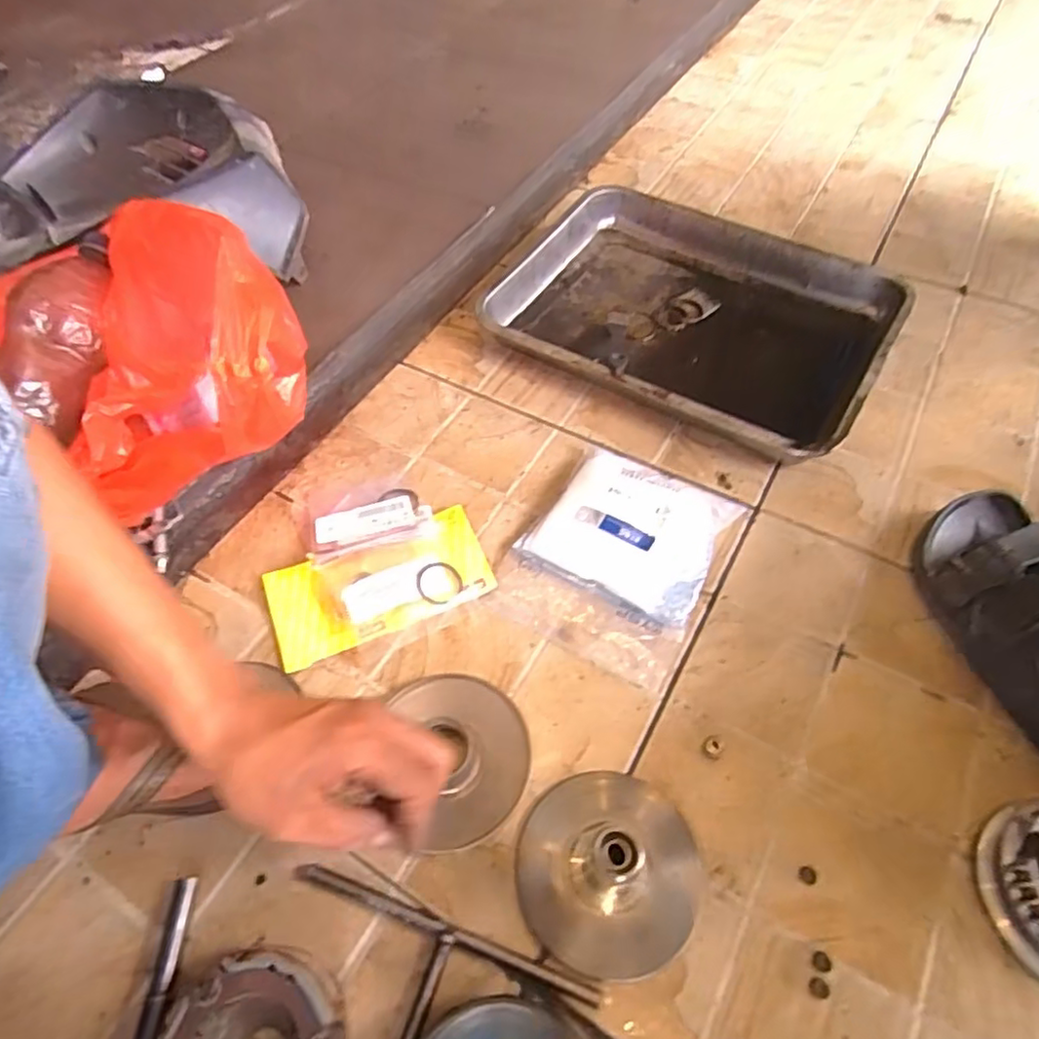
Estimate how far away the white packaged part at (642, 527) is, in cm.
54.4
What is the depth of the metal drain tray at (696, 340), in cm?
69.2
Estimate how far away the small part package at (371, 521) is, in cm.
56.5
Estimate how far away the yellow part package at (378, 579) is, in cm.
53.0
